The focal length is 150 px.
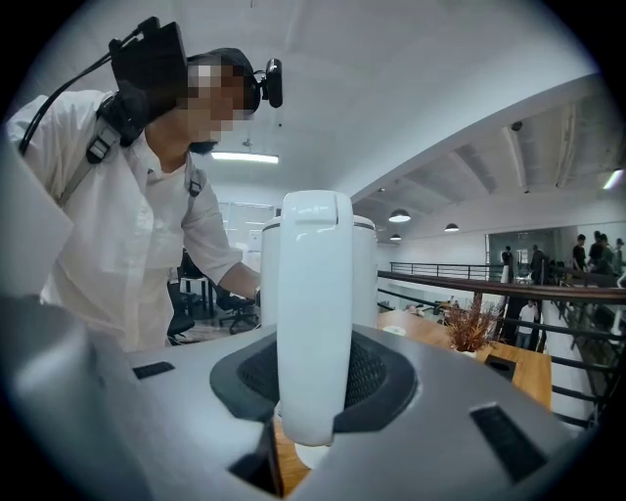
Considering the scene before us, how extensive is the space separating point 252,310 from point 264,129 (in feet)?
11.712

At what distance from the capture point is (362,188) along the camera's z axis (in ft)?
6.678

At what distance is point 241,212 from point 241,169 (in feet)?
3.660

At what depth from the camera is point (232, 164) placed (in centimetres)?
304.6

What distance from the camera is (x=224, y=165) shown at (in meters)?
3.031

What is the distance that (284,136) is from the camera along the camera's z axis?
2703 mm

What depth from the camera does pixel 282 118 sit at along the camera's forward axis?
2.260 m

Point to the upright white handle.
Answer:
(314, 314)

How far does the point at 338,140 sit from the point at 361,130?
90.6 centimetres

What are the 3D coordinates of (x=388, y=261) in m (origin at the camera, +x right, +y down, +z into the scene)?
(3.957, 0.608, 7.282)

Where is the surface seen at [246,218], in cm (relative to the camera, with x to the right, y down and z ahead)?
(-163.8, -77.7, 343.0)

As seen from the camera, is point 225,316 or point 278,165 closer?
point 225,316

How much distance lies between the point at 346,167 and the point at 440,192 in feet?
12.928

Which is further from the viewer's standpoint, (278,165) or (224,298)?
(278,165)

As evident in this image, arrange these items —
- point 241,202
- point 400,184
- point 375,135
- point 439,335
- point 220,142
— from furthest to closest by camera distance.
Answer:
point 400,184
point 241,202
point 220,142
point 375,135
point 439,335

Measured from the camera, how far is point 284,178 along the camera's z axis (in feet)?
12.505

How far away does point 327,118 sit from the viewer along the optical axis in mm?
2278

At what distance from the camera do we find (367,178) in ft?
6.321
